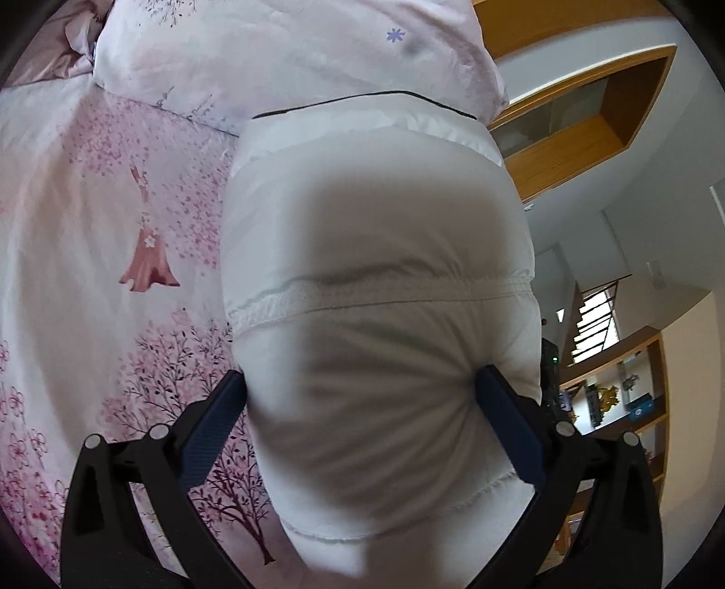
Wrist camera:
In three-dimensional space, how far apart are the puffy white quilted jacket seen at (x=381, y=281) and the point at (x=519, y=369)? (in cm) A rough figure will do. Write numbers in words.
=> Eight centimetres
Could you tell me how far apart the point at (x=171, y=456) and the point at (x=563, y=312) really are? (in cm) A rough figure will do. Write numbers in words.
=> Four hundred eighty-nine centimetres
how far between the point at (x=463, y=386) and the point at (x=490, y=290)
(in cm) A rough figure will do. Write numbers in words.
=> Four centimetres
